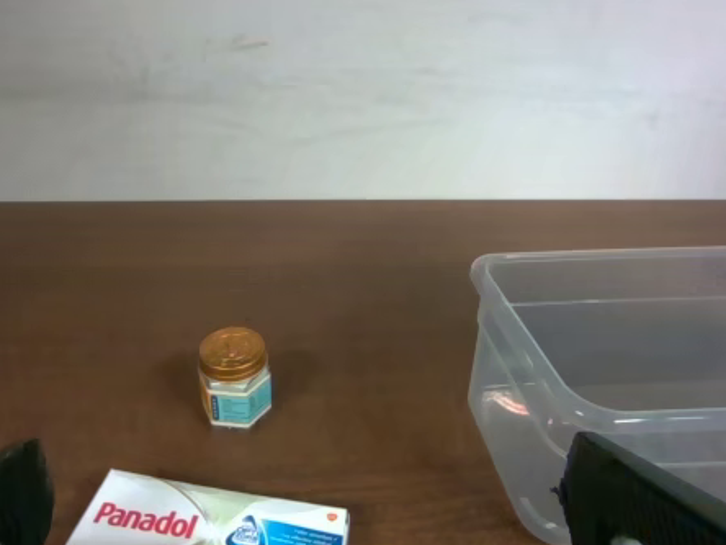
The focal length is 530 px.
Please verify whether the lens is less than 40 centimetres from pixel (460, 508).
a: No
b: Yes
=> b
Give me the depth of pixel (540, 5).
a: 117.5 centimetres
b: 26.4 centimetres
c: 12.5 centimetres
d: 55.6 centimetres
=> d
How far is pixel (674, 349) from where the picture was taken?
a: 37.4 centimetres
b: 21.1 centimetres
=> a
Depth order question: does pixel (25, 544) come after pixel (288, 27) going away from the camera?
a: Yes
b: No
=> b
